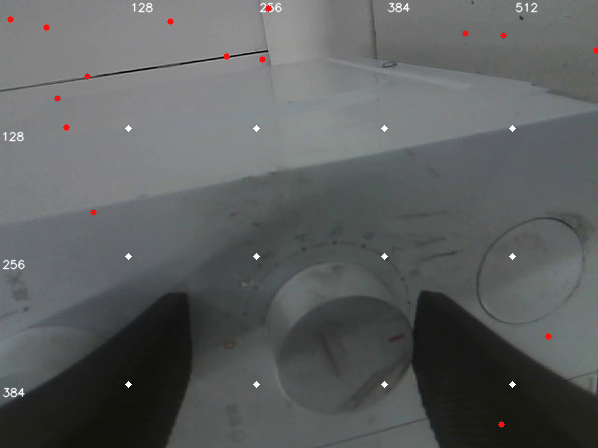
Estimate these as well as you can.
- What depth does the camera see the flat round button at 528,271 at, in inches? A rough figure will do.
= 6
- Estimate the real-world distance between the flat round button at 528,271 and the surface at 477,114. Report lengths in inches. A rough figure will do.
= 2
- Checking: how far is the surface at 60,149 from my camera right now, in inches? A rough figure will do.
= 7
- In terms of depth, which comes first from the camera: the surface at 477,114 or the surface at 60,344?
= surface at 60,344
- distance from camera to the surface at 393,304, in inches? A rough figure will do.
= 5
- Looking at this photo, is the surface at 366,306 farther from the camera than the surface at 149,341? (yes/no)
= yes
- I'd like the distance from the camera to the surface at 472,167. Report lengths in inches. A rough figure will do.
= 5
